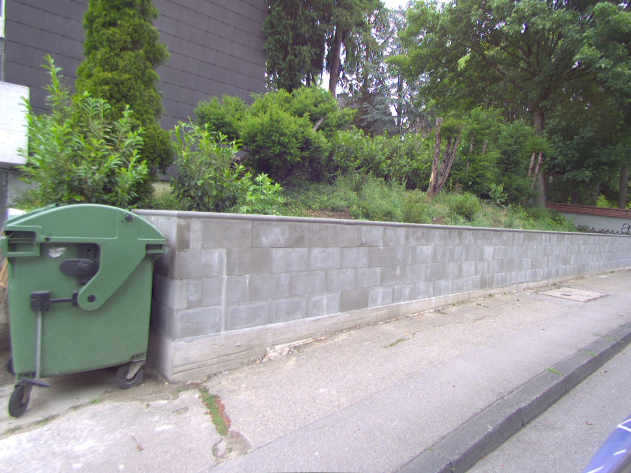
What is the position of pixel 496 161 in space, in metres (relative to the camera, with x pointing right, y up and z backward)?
(6.38, 2.56, -13.76)

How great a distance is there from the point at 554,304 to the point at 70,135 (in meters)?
7.55

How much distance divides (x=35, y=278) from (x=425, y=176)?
421 inches

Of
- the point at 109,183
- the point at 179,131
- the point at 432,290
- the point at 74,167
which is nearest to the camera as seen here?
the point at 74,167

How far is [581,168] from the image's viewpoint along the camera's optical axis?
16.8 metres

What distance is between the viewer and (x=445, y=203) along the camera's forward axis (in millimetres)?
10110

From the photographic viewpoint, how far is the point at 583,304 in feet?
22.3

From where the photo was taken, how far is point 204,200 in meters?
5.30

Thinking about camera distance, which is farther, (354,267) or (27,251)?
(354,267)

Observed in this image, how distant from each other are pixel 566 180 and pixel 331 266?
1808cm

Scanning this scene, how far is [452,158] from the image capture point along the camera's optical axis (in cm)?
1036

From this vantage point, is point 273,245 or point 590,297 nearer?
point 273,245

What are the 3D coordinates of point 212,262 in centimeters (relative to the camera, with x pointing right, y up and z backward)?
(-93, -22, -352)

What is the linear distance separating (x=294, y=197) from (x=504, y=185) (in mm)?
9383

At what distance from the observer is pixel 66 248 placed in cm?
279

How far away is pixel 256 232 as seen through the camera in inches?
150

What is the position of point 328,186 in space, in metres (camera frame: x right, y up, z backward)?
(0.29, 1.07, -8.58)

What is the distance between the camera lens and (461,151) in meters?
12.2

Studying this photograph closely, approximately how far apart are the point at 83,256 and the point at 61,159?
1.72 m

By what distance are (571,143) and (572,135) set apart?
126 cm

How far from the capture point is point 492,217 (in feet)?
34.9

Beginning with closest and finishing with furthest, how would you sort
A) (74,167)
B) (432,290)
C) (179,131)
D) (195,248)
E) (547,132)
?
(195,248) < (74,167) < (179,131) < (432,290) < (547,132)

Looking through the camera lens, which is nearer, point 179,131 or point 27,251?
point 27,251
